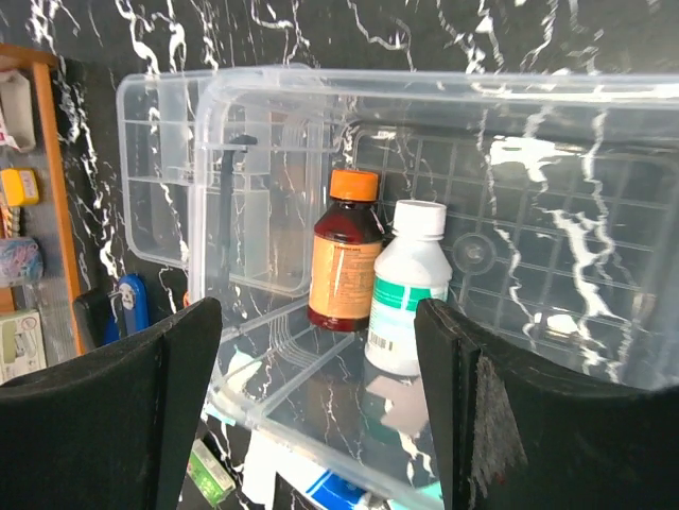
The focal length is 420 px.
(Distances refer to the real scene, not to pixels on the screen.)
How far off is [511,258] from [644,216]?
0.068 meters

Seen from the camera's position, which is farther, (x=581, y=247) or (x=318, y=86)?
(x=581, y=247)

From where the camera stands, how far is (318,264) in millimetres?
262

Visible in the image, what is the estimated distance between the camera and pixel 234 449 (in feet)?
1.331

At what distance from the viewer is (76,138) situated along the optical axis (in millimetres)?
438

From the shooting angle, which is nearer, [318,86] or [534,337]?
[318,86]

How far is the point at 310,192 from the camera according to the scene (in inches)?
11.15

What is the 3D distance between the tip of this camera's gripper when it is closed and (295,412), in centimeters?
8.6

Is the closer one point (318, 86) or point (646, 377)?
point (318, 86)

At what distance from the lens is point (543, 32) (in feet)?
0.709

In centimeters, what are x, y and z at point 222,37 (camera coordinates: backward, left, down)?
(-32.0, 9.1, -17.1)

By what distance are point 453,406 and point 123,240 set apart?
0.417m

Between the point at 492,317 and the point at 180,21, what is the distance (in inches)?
13.04

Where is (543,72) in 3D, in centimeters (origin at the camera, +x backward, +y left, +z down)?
(-21.9, -10.8, -9.9)

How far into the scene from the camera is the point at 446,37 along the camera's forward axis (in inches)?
9.47

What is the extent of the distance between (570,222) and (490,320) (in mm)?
74

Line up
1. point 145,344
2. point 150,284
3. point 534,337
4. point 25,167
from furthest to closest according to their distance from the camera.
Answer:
point 25,167 > point 150,284 > point 534,337 > point 145,344

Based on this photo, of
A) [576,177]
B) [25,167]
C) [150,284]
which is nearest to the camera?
[576,177]

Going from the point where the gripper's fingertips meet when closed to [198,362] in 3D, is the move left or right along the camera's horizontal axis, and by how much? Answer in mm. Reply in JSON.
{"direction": "left", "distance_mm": 34}

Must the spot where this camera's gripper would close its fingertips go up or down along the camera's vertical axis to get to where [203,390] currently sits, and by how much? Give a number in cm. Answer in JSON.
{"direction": "down", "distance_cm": 2.3}

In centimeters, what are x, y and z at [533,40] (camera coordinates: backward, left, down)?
(-21.9, -10.2, -11.6)

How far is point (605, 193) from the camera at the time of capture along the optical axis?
8.52 inches

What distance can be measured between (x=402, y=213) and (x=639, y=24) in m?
0.142

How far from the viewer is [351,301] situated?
257 mm

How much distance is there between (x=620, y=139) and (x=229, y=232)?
0.202 metres

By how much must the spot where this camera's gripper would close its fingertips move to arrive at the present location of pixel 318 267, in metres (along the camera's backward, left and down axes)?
(-0.113, 0.005, -0.012)

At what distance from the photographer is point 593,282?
0.743 feet
